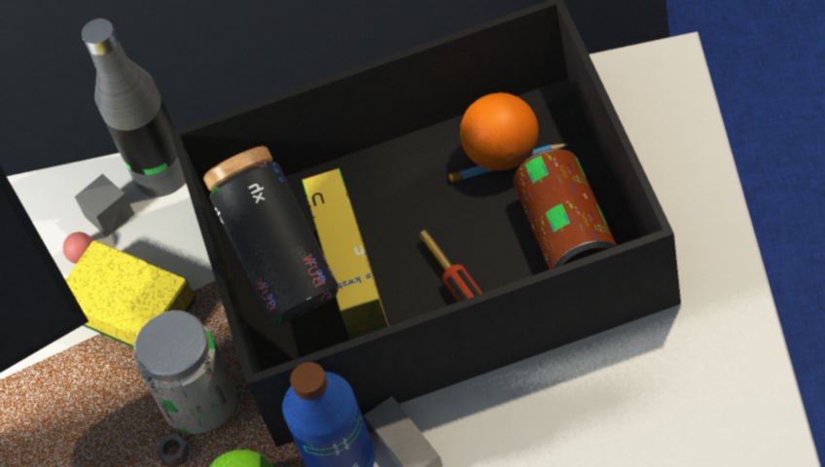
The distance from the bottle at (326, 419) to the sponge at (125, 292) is thirty-one centimetres.
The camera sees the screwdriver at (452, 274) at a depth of one hundred ninety-two centimetres.
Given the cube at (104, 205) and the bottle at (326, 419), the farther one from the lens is the cube.
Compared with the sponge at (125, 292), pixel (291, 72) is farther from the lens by fifty-two centimetres.
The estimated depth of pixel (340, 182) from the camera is one hundred ninety-two centimetres.
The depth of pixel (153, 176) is two hundred three centimetres.
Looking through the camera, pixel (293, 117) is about one hundred ninety-seven centimetres away.
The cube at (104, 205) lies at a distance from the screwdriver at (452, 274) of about thirty-seven centimetres.
